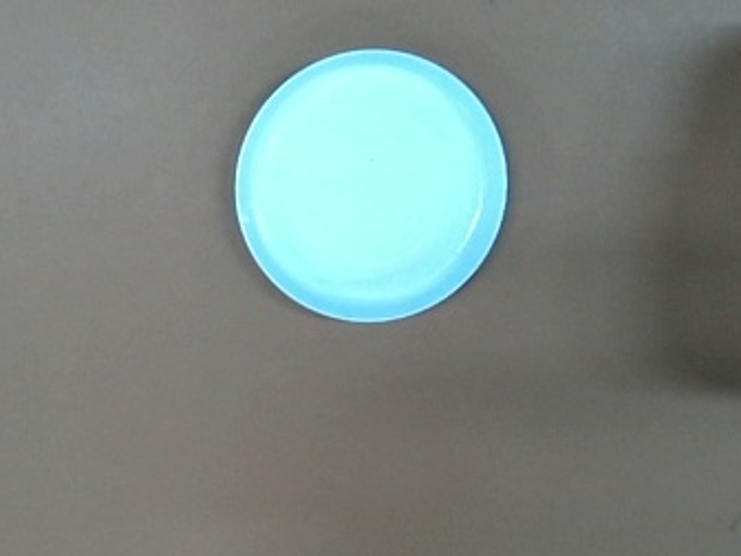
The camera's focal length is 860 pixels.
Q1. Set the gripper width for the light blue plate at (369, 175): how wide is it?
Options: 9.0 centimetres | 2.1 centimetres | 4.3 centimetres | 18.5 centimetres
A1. 18.5 centimetres

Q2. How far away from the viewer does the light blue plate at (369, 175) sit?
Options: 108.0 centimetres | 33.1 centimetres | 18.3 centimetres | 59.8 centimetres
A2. 59.8 centimetres

